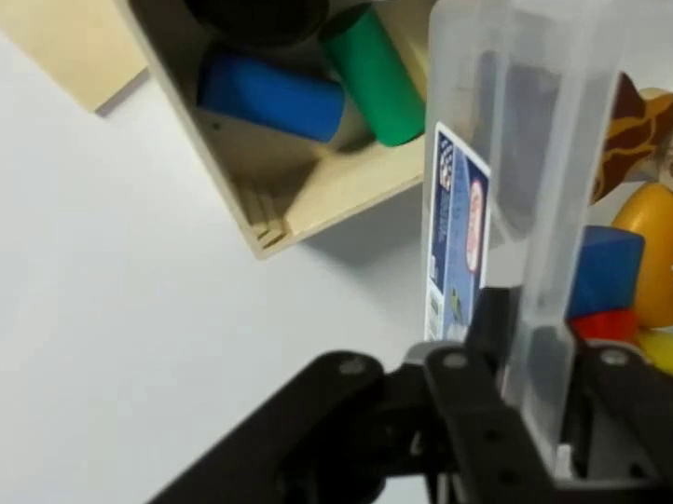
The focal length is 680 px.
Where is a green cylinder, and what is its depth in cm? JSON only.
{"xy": [363, 54], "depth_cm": 30.1}
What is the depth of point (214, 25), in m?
0.259
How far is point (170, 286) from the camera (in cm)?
35.5
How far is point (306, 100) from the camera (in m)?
0.301
